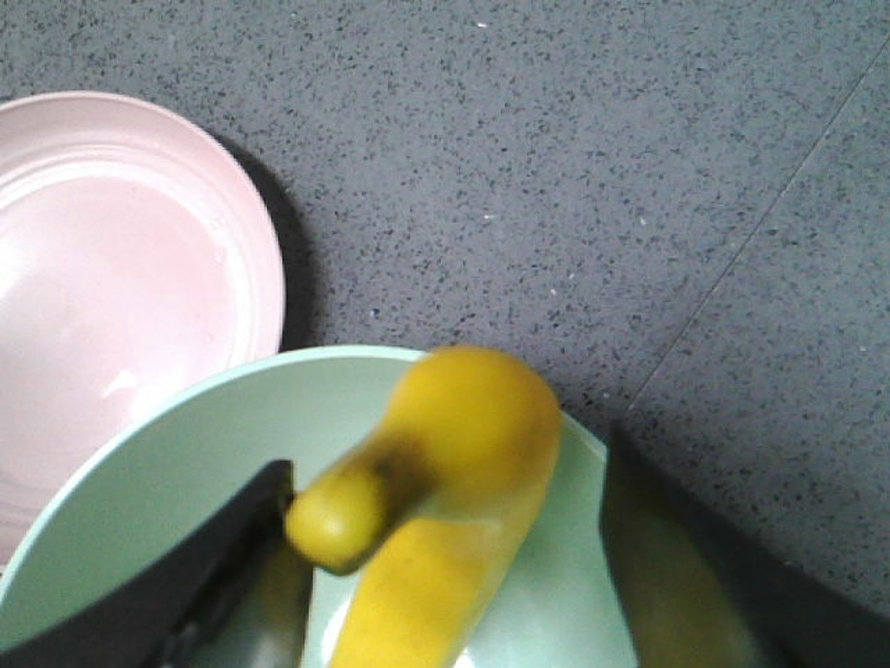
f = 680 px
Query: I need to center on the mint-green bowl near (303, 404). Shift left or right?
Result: Left, I think.
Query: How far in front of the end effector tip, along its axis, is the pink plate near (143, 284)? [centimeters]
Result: Estimated 18.5 centimeters.
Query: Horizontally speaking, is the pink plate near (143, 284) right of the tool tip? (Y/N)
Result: N.
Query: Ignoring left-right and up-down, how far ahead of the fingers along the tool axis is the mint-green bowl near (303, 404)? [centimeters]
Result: Looks like 8.8 centimeters.
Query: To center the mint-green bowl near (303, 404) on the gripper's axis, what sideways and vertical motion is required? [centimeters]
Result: Shift 4.5 centimeters left and 2.7 centimeters down.
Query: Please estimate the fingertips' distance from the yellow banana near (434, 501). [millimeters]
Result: 5 millimeters.
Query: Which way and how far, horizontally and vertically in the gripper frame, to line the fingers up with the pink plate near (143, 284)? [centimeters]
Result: Move 13.3 centimeters left and 2.0 centimeters down.
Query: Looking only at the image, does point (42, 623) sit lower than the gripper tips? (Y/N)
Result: Y.
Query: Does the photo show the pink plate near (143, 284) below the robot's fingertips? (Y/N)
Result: N.
